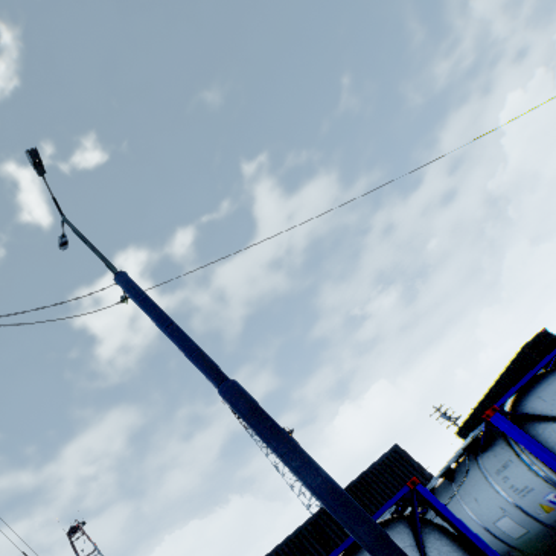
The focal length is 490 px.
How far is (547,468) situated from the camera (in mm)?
9315

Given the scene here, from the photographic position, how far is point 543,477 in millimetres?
9441

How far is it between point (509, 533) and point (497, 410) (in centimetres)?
338

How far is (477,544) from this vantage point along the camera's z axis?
7.84 metres

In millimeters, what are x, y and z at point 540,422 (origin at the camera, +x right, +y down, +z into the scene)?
(5016, 2946, 9846)

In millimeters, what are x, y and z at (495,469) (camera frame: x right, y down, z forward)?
(4549, 4179, 10422)

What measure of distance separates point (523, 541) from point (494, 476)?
5.92 feet

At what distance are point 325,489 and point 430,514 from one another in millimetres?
9738

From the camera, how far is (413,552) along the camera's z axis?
7.69 m

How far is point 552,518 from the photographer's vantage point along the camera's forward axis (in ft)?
32.1

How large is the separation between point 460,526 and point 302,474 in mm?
4338

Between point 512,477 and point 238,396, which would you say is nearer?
point 238,396

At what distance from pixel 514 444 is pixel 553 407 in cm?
106

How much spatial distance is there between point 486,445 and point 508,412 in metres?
1.32

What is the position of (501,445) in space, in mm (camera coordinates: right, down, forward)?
(4508, 3546, 10164)

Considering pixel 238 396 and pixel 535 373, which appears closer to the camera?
pixel 238 396

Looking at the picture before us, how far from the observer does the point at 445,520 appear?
8.20m

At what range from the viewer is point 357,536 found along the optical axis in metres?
4.92

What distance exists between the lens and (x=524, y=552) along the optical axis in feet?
35.9

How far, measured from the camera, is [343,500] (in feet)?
16.8
